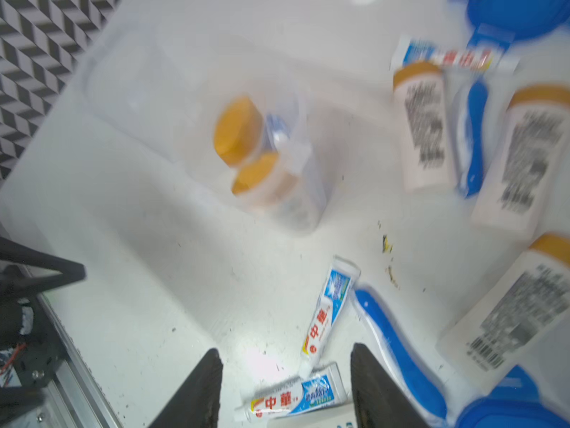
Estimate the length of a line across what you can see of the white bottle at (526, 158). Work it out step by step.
True span ~ 12.6 cm
Opposite edges: (503, 229), (552, 84)
Apparent span = sqrt((552 - 503)**2 + (229 - 84)**2) = 153 px
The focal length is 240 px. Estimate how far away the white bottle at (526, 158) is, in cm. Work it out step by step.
Depth = focal length * true span / apparent span = 240 * 12.6 / 153 = 19.8 cm
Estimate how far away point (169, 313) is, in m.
0.28
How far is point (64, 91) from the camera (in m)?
0.46
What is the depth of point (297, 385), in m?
0.22
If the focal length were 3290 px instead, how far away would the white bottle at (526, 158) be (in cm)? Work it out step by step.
Depth = focal length * true span / apparent span = 3290 * 12.6 / 153 = 270.9 cm
